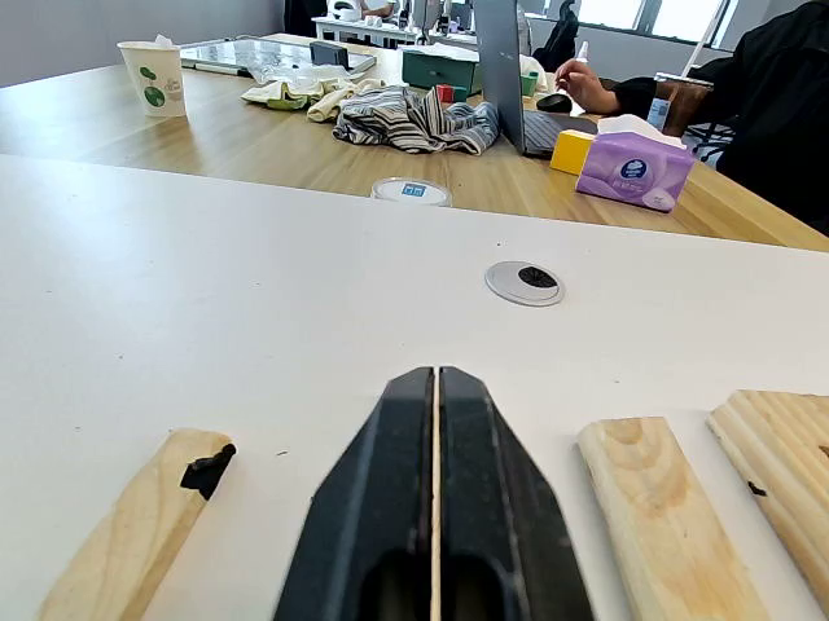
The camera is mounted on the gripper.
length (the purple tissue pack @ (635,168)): 12 centimeters
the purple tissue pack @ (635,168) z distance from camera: 47 centimeters
